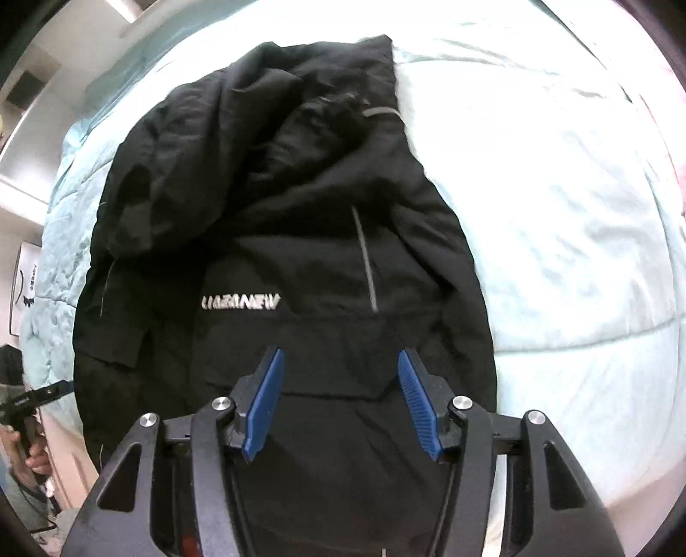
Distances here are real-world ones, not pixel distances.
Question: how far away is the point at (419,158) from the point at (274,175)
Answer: 0.140 metres

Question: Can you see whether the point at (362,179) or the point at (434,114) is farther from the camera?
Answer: the point at (434,114)

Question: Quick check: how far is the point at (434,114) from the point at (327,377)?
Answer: 0.293 metres

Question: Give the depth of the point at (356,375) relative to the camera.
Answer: 0.191 metres

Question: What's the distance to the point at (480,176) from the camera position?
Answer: 0.214 metres

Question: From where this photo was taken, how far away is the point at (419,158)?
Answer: 0.232 metres

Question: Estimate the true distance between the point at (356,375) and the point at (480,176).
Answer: 0.213 metres

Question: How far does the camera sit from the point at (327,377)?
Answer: 0.196 metres

